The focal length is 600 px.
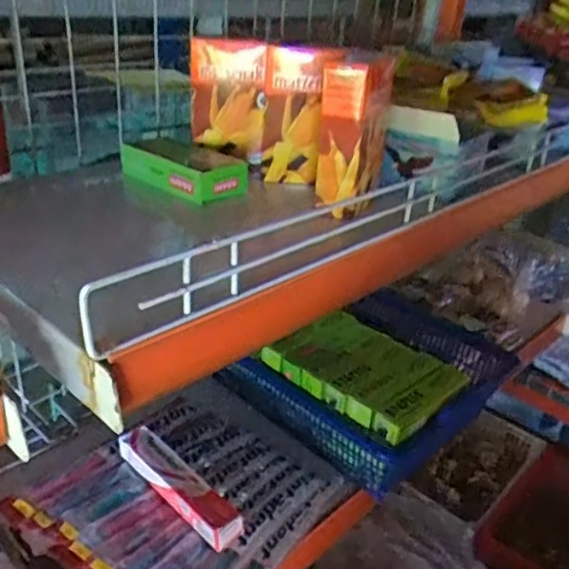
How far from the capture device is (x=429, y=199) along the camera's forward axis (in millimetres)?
521

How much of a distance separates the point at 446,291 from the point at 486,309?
0.071m

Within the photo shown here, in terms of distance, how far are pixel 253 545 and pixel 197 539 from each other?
0.051m

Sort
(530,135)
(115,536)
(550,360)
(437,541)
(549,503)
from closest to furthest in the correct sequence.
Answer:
(115,536)
(530,135)
(550,360)
(437,541)
(549,503)

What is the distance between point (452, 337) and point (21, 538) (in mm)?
571

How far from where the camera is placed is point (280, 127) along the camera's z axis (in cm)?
57.4

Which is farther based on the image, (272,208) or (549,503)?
(549,503)

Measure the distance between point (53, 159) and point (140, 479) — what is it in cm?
34.9

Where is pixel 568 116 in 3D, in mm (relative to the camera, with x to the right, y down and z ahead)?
(344, -204, 725)

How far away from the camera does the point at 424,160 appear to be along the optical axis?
1.855 ft

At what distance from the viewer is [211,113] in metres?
0.602

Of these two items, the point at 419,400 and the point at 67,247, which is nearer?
the point at 419,400

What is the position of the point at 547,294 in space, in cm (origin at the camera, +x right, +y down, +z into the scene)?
(54.0, 2.0, 122.9)

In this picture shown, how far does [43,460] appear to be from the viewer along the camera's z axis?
25.04 inches

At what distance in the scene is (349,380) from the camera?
24.82 inches

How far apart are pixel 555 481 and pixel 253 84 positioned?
1431mm

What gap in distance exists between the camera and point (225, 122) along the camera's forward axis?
0.603 metres

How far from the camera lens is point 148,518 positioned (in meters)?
0.573

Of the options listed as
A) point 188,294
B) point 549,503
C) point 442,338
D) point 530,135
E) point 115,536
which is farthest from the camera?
point 549,503

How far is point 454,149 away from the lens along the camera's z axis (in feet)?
1.793

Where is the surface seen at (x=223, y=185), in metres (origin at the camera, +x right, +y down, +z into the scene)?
(-0.055, -0.089, 0.538)

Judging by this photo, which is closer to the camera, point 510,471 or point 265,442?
point 265,442

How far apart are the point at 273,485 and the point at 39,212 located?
38.6 cm
